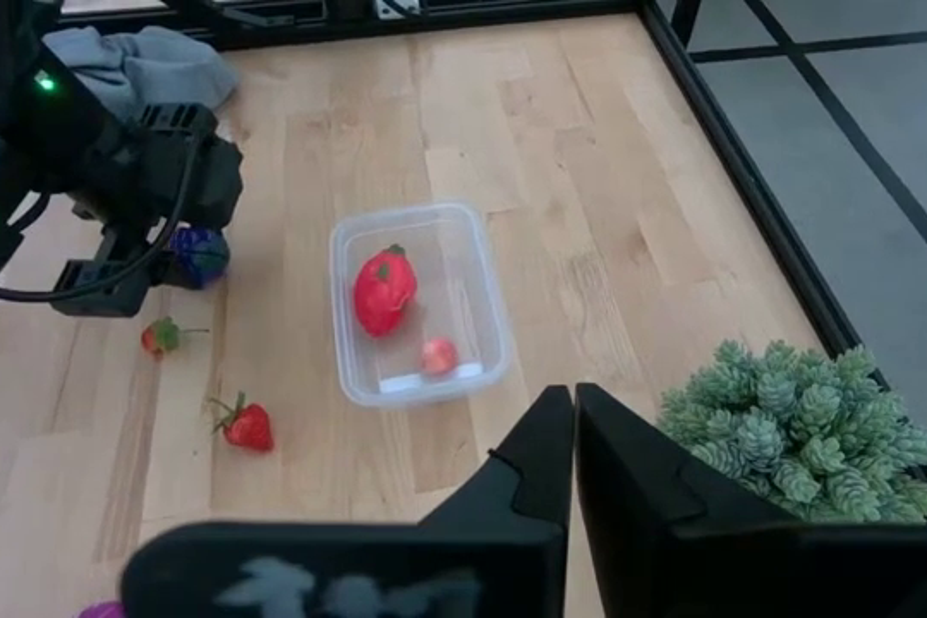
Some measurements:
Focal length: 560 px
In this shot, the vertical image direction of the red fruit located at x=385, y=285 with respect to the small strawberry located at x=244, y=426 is up.
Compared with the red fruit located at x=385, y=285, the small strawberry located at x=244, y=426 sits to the left in the photo.
